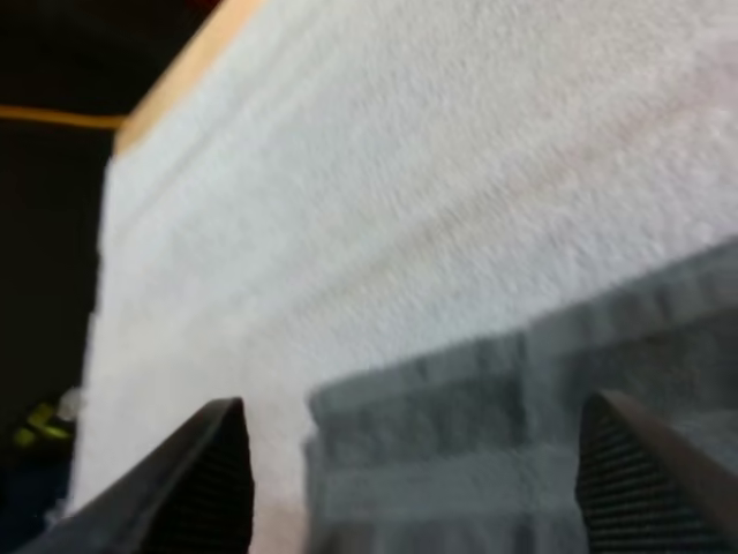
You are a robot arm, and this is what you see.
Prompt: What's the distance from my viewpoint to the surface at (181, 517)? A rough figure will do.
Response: 9 cm

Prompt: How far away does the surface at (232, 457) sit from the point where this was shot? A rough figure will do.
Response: 11 cm

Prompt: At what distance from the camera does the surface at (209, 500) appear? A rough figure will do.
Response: 10 cm

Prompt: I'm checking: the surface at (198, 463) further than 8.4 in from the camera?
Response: No

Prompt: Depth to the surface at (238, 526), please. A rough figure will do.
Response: 11 cm

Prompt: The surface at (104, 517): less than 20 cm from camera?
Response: Yes

